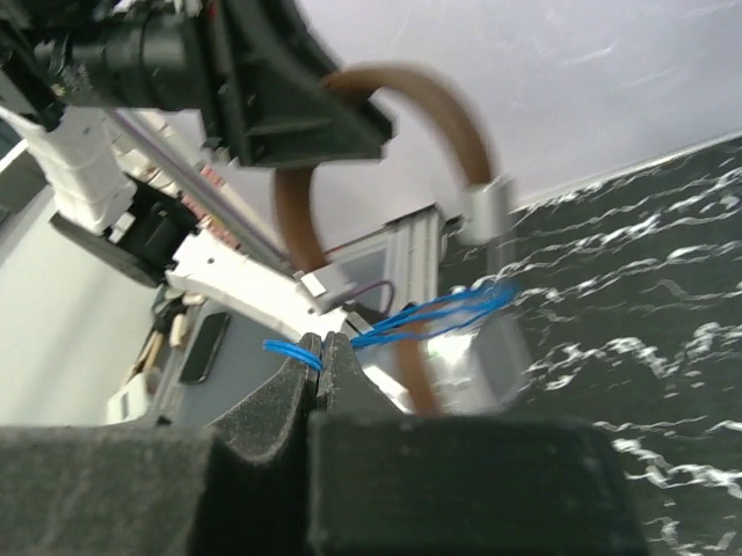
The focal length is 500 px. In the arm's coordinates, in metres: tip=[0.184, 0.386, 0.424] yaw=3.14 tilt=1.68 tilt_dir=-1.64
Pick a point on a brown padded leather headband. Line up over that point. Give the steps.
Brown padded leather headband: pixel (354, 83)
Spot straight below the gripper: below the picture
Error right in the picture ≈ 0.017 m
Error up in the picture ≈ 0.165 m
Picture right, in the arm's axes = (cos(yaw), sin(yaw)) = (cos(3.14), sin(3.14)) = (-1.000, 0.002)
Picture up, in the arm's axes = (-sin(yaw), cos(yaw)) = (-0.002, -1.000)
Move = error right × picture right + error up × picture up = 0.017 × (-1.000, 0.002) + 0.165 × (-0.002, -1.000) = (-0.017, -0.165) m
Target = tip + move = (0.184, 0.386) + (-0.017, -0.165) = (0.167, 0.221) m
Distance to move = √((-0.017)² + (-0.165)²) = 0.166 m
Lined up already (within 0.02 m)? 0.166 ≥ 0.02, so no
